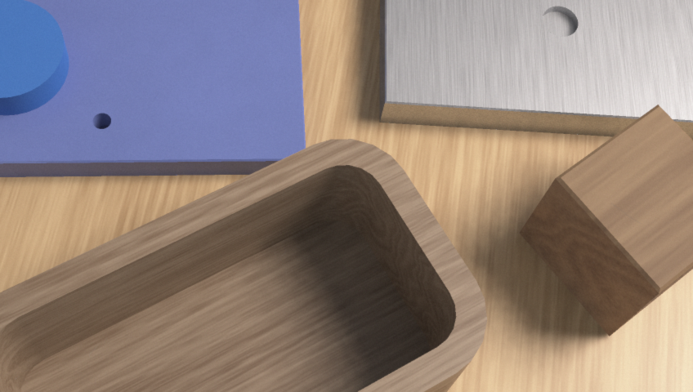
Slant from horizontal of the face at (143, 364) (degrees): 0
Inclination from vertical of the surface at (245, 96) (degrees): 90
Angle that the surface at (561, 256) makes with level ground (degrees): 90
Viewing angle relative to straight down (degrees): 25
